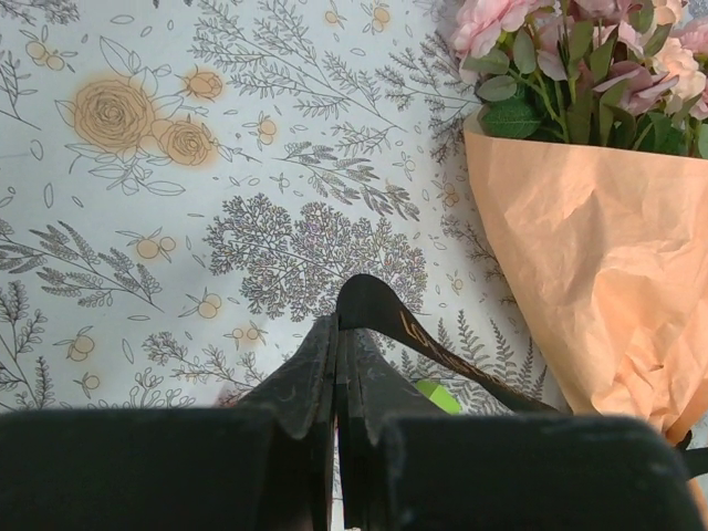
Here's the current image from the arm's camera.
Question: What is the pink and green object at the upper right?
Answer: It is a bunch of flowers with green leaves.

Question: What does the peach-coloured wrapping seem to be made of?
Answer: Paper

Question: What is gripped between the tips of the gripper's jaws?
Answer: One end of a black ribbon

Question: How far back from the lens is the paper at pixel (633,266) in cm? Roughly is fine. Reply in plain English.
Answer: The camera is separated from the paper at pixel (633,266) by 29 centimetres.

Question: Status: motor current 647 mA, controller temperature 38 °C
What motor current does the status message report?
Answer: 647 mA

